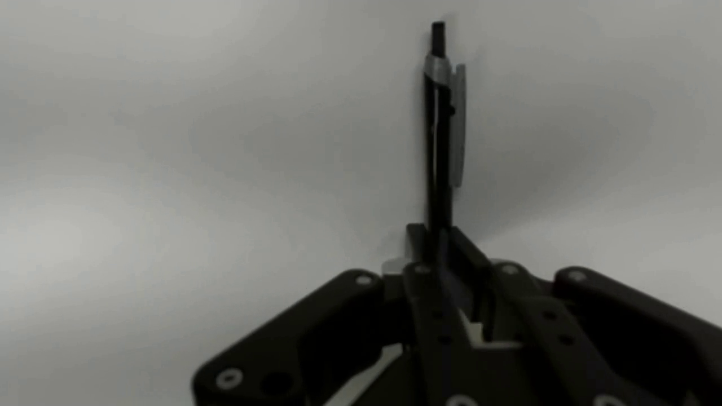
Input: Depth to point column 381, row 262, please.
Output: 188 millimetres or so.
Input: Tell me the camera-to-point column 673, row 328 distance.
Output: Approximately 99 millimetres.
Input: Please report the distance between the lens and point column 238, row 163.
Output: Its depth is about 168 millimetres.
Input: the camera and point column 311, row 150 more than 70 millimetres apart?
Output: yes
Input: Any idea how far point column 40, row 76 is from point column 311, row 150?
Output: roughly 102 millimetres
